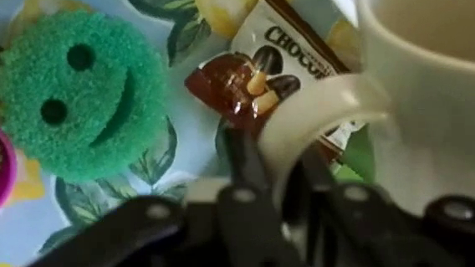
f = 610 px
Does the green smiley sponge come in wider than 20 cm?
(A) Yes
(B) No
B
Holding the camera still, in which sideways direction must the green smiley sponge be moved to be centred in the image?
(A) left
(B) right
B
